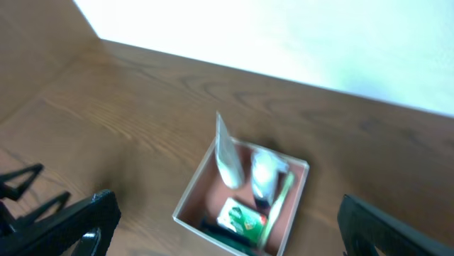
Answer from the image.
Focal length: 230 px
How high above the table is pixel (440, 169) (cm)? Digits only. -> 0.0
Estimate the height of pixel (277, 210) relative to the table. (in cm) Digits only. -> 2.0
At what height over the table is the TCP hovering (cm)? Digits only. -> 40.7
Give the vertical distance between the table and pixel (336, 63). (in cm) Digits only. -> 9.5
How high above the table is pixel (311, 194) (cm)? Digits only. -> 0.0
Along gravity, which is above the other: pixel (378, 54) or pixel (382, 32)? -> pixel (382, 32)
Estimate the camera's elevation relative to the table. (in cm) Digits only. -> 50.4
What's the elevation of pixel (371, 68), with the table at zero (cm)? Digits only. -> 9.9
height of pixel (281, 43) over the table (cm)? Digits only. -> 12.6
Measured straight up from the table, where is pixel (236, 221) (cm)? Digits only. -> 3.0
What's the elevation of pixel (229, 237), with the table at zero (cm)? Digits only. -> 2.1
